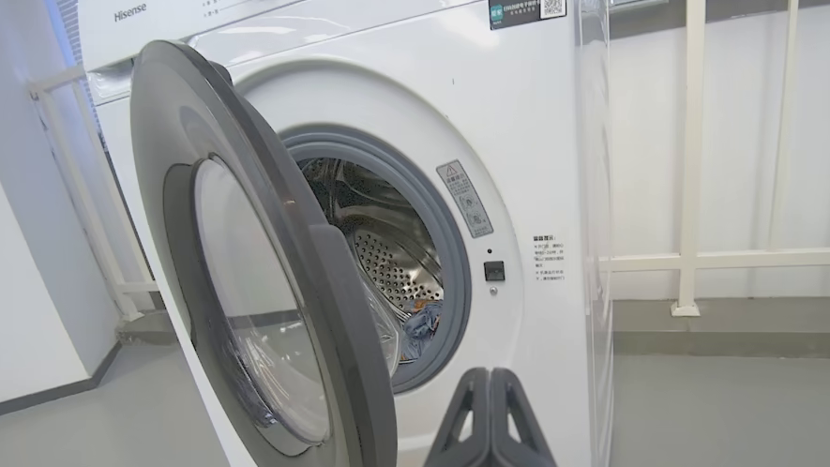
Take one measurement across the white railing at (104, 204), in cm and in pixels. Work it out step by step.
Real span ≈ 82.4 cm
Edge pixels: (55, 76), (144, 307)
Span in the image = √((144 − 55)² + (307 − 76)²) = 248 px
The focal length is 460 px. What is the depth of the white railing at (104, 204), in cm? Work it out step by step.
Depth = focal length × real span / span in the image = 460 × 82.4 / 248 = 152.8 cm
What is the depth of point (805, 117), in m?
1.036
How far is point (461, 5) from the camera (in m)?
0.400
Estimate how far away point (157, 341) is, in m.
1.743
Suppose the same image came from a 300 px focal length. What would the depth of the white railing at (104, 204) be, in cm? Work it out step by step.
Depth = focal length × real span / span in the image = 300 × 82.4 / 248 = 99.7 cm
